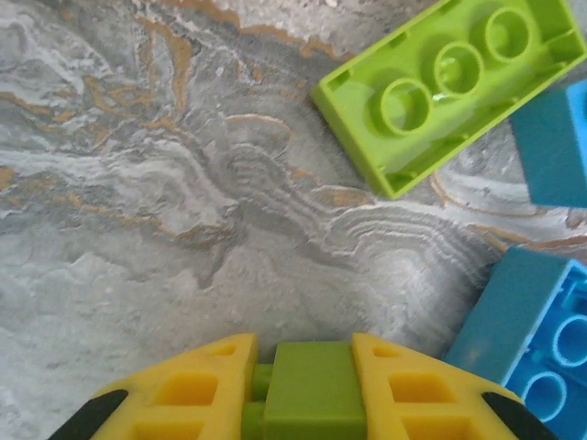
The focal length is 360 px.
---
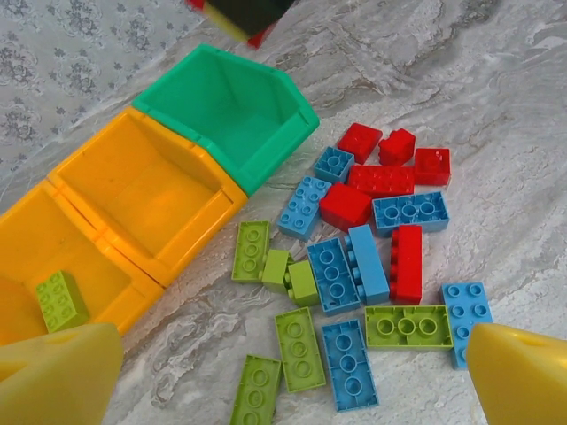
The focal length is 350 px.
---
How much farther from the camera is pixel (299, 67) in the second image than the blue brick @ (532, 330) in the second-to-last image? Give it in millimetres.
408 millimeters
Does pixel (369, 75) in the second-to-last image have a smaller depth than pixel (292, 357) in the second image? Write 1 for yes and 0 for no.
1
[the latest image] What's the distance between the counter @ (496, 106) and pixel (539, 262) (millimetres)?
185 millimeters
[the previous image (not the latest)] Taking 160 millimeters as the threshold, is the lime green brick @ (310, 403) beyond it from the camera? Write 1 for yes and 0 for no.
0
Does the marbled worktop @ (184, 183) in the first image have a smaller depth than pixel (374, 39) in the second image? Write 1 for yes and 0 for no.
1
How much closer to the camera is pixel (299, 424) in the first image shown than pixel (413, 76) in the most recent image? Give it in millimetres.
367 millimeters
